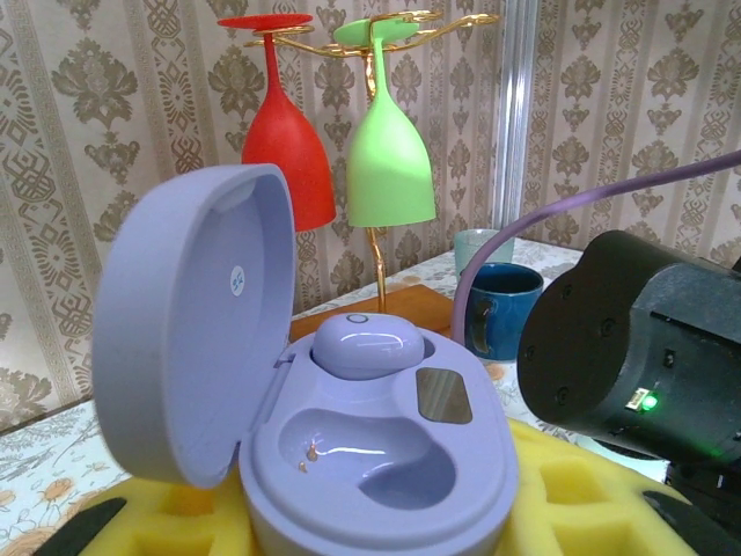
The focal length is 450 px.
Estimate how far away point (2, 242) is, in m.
0.386
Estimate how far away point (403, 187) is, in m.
0.391
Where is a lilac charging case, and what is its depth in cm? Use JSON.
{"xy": [356, 466], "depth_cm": 6.4}
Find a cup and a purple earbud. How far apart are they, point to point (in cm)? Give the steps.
Cup: pixel (490, 309), depth ~ 45.7 cm
Purple earbud: pixel (359, 346), depth ~ 8.1 cm
Difference across the image ~ 12.2 cm
Depth difference = 45.7 - 8.1 = 37.6 cm
Straight-line distance = sqrt(difference across the image**2 + depth difference**2) = sqrt(12.2**2 + 37.6**2) = 39.5 cm
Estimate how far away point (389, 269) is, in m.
0.759
